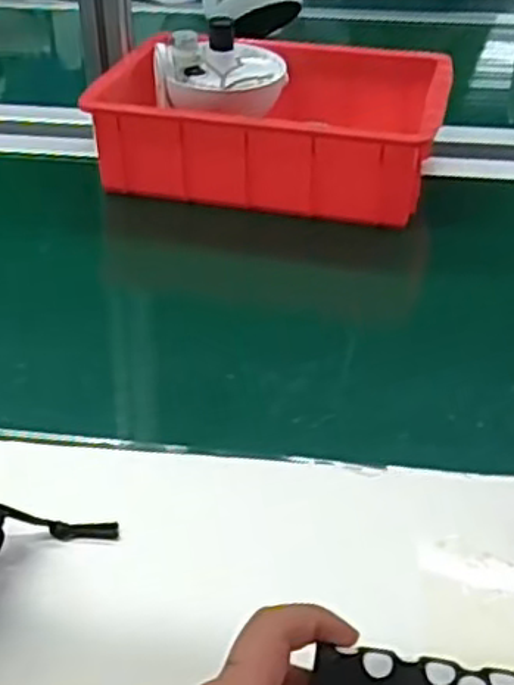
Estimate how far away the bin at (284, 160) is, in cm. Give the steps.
Edge pixels: (77, 102), (439, 130)
Actual size ≈ 33.0 cm
Apparent size = √((439 - 77)² + (130 - 102)²) = 363 px
Focal length ≈ 860 px
Distance from the camera = focal length · actual size / apparent size = 860 · 33.0 / 363 = 78.2 cm
